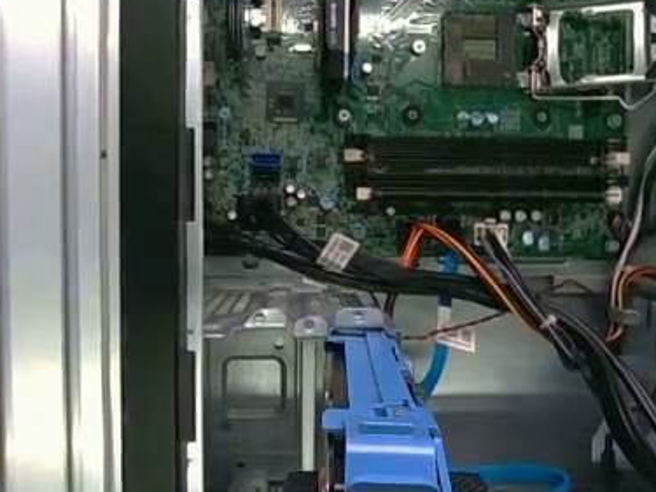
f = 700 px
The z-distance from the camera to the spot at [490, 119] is 388 millimetres.
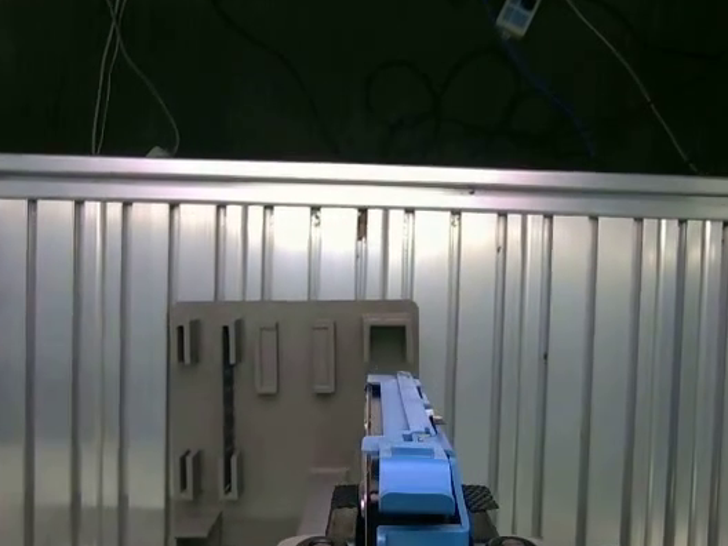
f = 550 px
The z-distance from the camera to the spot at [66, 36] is 1315 millimetres.
